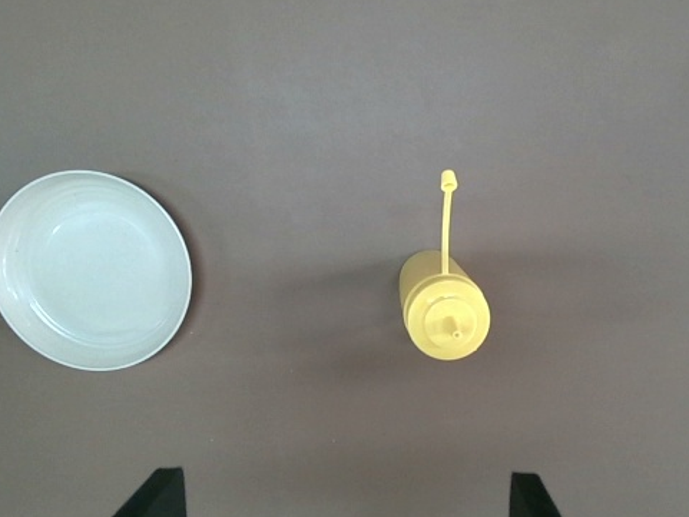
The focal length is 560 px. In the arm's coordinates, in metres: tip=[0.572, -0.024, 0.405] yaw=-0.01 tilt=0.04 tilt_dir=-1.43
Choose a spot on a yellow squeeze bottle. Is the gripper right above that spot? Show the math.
Yellow squeeze bottle: at (444, 308)
Going straight down, the gripper lands at: (371, 279)
Error right in the picture ≈ 0.055 m
Error up in the picture ≈ 0.004 m
Picture right, in the arm's axes = (cos(yaw), sin(yaw)) = (cos(-0.01), sin(-0.01)) = (1.000, -0.010)
Picture up, in the arm's axes = (-sin(yaw), cos(yaw)) = (0.010, 1.000)
Move = error right * picture right + error up * picture up = 0.055 * (1.000, -0.010) + 0.004 * (0.010, 1.000) = (0.055, 0.003) m
Target = tip + move = (0.572, -0.024) + (0.055, 0.003) = (0.627, -0.021) m
Distance to move = sqrt(0.055^2 + 0.003^2) = 0.055 m
Lined up (within 0.02 m)? 0.055 >= 0.02, so no
